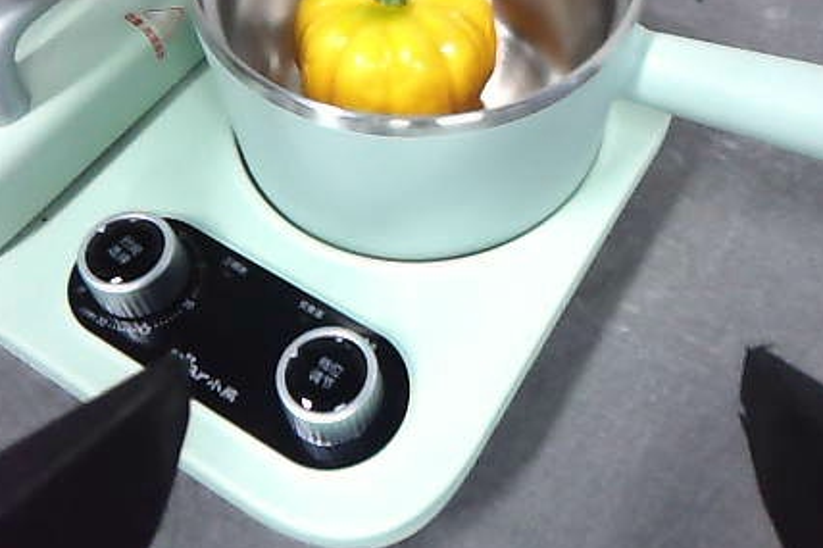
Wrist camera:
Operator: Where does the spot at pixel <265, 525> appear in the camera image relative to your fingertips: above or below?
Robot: below
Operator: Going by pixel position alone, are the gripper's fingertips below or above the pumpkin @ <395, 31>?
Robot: below
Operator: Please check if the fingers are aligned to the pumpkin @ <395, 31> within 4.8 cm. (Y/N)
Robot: Y
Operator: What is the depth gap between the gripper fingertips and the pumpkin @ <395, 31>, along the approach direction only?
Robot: 215 mm
